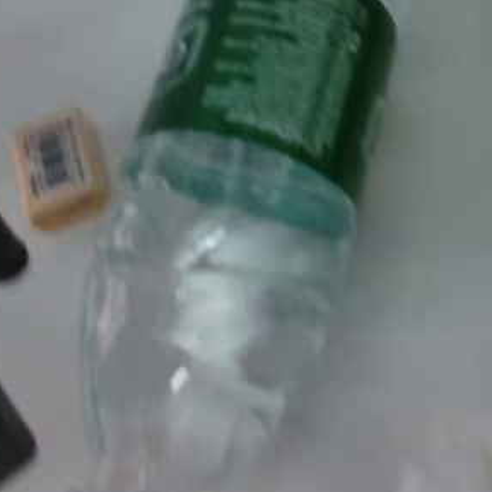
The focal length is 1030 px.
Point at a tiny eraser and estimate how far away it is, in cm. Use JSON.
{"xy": [58, 154], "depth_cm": 30.2}
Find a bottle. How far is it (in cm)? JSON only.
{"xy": [214, 281], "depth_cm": 22.6}
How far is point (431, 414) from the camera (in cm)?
25.4
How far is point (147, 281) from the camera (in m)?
0.227
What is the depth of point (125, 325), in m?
0.225
